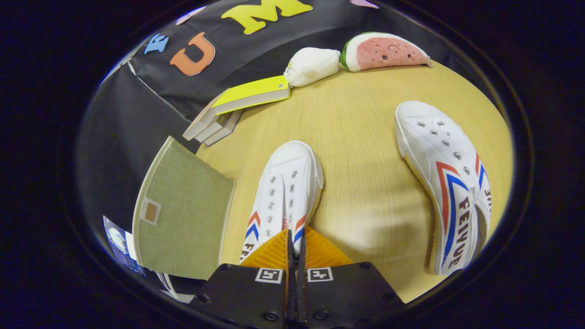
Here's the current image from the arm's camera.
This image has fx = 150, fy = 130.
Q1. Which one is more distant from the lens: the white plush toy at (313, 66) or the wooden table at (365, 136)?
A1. the white plush toy

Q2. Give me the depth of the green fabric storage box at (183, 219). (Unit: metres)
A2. roughly 0.163 metres

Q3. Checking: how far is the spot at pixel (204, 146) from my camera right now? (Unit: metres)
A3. roughly 0.537 metres

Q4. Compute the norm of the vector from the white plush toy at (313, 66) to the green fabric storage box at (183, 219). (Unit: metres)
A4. roughly 0.498 metres

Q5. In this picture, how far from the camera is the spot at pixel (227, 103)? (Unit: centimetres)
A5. roughly 39.2 centimetres

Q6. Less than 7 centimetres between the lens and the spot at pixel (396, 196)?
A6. no

